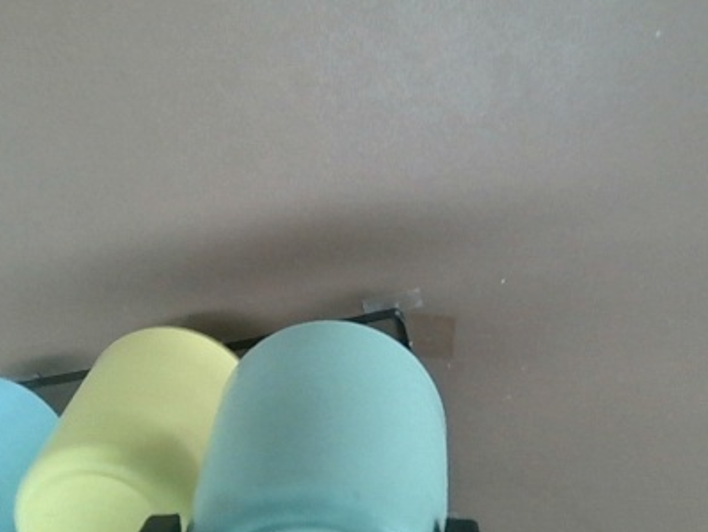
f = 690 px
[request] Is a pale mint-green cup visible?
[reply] Yes.
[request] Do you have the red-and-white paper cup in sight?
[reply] No.
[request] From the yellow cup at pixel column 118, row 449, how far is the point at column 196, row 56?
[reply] Approximately 20 cm.
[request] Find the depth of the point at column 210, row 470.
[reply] Approximately 16 cm.
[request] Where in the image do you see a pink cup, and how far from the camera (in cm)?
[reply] Not visible.
